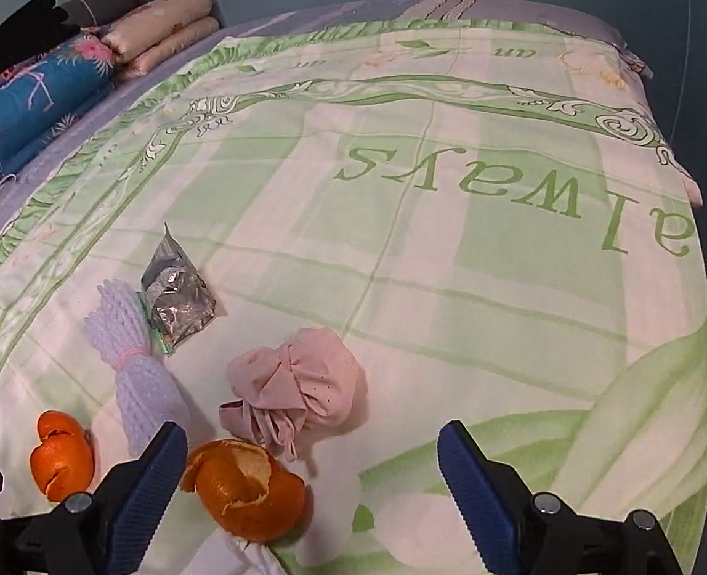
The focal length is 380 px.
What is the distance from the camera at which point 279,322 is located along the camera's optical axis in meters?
0.25

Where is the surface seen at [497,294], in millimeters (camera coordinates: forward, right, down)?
(226, 90, 3)

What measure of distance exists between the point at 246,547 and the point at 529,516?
13.7 centimetres

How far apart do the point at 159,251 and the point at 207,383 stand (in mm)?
111

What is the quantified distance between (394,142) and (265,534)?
34.1 centimetres

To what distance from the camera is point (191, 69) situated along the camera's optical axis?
845mm

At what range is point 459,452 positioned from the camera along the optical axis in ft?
0.33

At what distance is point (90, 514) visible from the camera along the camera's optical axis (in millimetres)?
58

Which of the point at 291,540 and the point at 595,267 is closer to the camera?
the point at 291,540

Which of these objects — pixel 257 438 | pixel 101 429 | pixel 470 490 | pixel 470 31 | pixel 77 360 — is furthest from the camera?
pixel 470 31

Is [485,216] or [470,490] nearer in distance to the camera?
[470,490]

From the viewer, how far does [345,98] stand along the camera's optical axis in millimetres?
442

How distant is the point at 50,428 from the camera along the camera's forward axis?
0.590 feet

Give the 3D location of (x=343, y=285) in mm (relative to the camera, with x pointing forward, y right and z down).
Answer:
(260, -7, -1)

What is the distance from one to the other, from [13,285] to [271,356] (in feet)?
1.67

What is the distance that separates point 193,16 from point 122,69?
0.45 metres

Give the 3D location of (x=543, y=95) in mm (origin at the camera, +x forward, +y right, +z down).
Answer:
(381, 238, -239)

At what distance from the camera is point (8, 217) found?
63.8cm

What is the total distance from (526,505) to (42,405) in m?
0.36

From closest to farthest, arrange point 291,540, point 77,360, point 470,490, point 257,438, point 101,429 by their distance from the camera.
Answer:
1. point 470,490
2. point 291,540
3. point 257,438
4. point 101,429
5. point 77,360

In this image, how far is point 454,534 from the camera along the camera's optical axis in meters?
0.15

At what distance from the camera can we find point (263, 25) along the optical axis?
1.25m

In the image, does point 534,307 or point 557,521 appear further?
point 534,307
